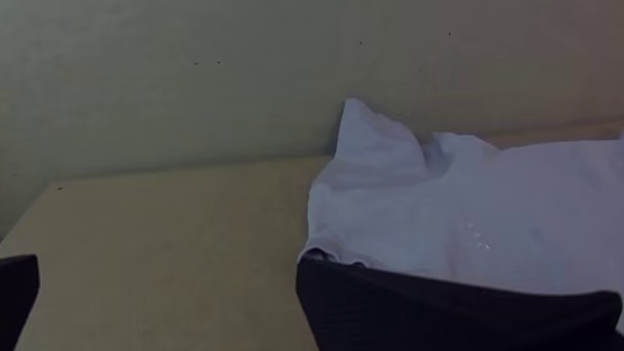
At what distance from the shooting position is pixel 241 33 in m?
0.53

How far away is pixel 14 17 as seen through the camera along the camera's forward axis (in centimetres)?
44.7

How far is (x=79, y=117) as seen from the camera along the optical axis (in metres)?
0.52

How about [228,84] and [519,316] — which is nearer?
[519,316]

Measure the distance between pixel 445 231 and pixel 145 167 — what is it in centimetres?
39.7

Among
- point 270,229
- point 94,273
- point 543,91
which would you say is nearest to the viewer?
point 94,273

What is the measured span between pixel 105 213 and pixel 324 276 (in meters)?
0.39

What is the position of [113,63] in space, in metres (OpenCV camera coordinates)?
(-0.248, -0.145, 0.505)

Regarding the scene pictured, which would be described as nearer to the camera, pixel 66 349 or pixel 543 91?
pixel 66 349

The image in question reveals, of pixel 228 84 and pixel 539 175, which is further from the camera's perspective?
pixel 228 84

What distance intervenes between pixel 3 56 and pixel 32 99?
7.5 cm

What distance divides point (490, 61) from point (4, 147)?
2.388 feet

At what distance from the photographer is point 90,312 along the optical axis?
281 mm

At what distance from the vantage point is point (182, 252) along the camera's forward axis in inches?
14.11

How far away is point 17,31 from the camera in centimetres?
45.5

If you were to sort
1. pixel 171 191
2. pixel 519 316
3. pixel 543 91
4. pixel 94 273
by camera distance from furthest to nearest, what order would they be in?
pixel 543 91, pixel 171 191, pixel 94 273, pixel 519 316

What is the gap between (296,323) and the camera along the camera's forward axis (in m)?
0.29

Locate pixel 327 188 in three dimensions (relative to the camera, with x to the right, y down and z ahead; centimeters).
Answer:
(1.7, 1.3, 45.9)

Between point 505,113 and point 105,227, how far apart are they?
59.5 centimetres

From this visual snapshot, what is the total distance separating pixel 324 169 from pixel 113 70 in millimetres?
293

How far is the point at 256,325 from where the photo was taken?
0.29 m

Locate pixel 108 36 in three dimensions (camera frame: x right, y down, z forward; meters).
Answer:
(-0.249, -0.179, 0.491)

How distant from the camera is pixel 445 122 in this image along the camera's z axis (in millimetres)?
635
